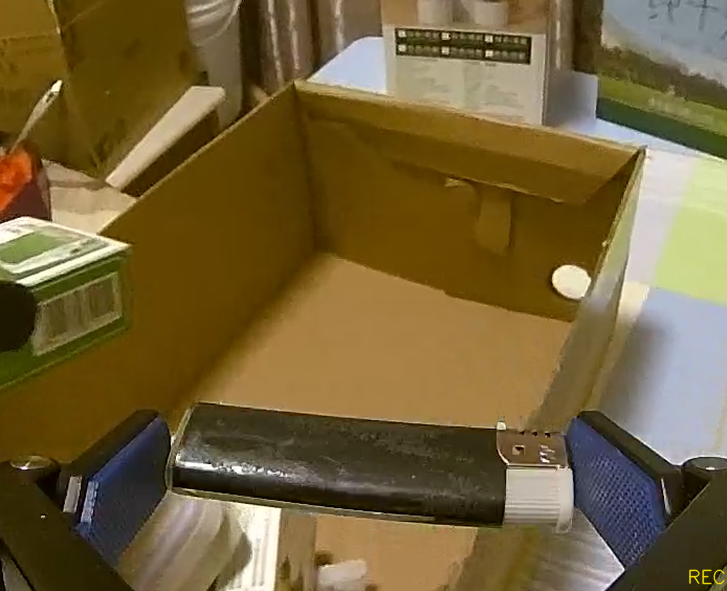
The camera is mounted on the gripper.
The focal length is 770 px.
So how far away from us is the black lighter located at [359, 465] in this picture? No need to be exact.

13 cm

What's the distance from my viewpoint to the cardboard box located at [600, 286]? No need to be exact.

31 cm

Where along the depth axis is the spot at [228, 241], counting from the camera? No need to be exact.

44 cm

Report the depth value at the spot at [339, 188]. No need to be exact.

49 cm

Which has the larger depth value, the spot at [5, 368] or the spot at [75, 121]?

the spot at [75, 121]

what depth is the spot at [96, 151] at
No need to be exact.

122 cm

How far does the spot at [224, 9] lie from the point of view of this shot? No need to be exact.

152 cm

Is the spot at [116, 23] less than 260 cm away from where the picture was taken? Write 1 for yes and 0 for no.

1

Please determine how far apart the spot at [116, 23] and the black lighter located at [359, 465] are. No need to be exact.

125 cm

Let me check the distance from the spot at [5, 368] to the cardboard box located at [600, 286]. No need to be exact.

23 cm

